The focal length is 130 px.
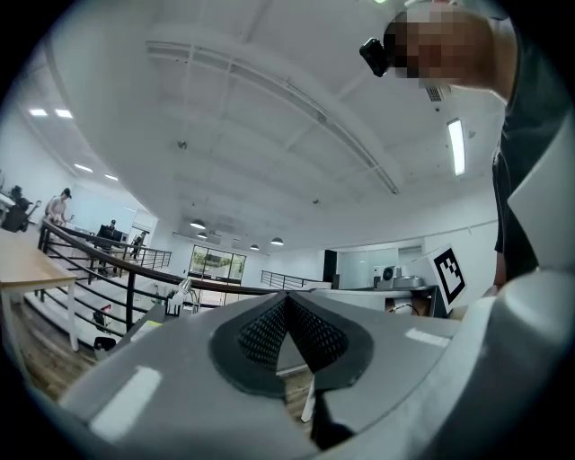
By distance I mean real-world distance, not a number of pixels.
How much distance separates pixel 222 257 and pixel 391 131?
777.6 centimetres

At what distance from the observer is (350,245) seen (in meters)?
3.802

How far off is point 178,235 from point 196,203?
2.030 m

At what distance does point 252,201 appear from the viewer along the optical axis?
4.745 metres

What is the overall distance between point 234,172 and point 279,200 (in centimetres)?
176.0

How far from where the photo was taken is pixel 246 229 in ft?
22.760

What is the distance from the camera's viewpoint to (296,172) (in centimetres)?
325.3

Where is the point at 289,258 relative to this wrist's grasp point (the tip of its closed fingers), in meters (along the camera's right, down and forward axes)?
(0.096, 1.383, 5.970)

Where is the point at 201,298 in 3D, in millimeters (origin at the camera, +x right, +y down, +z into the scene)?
(-4167, 3504, 5507)

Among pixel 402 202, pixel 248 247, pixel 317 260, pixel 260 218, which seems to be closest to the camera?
pixel 402 202

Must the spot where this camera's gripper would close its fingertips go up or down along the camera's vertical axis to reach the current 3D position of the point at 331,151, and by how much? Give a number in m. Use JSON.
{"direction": "up", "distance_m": 1.581}

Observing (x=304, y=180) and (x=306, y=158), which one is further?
(x=304, y=180)

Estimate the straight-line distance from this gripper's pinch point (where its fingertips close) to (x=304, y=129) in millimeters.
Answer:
2688

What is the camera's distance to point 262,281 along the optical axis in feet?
23.050

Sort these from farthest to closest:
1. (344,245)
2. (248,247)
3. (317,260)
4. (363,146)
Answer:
(248,247) → (317,260) → (344,245) → (363,146)

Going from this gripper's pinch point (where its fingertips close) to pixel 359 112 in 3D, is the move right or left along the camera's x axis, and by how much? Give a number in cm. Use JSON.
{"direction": "right", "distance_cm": 105.5}

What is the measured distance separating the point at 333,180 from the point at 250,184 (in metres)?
2.382

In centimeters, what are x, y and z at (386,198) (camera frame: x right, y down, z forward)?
(268.9, -78.0, 316.1)

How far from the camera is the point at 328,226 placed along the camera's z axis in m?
4.616

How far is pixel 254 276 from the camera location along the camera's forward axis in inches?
276.11

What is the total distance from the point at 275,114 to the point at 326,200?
9.963 ft

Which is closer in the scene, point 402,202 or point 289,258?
point 402,202

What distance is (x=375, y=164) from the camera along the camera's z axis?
7.285 ft

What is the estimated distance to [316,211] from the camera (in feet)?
16.559

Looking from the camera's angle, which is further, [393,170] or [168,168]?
[168,168]

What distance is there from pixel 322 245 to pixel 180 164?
5.137 meters

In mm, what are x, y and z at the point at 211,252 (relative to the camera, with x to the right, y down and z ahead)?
(-3882, 1337, 6362)
